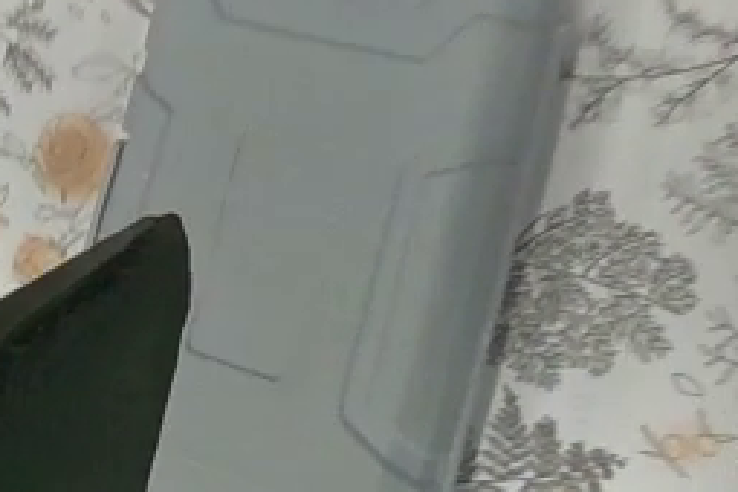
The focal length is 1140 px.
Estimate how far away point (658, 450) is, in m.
0.318
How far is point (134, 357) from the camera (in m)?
0.129
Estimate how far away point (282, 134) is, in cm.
31.5
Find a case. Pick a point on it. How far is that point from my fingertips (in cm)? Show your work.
Where the fingertips would meet: pixel (465, 244), depth ≈ 14.9 cm
Case: pixel (348, 105), depth ≈ 31.0 cm
Ahead = object depth - fingertip depth = 31.0 - 14.9 = 16.1 cm
Right of the fingertips ≈ -3.3 cm
Down from the fingertips ≈ -1.8 cm
Straight-line distance = sqrt(ahead^2 + right^2 + down^2) = sqrt(16.1^2 + (-3.3)^2 + (-1.8)^2) = 16.5 cm
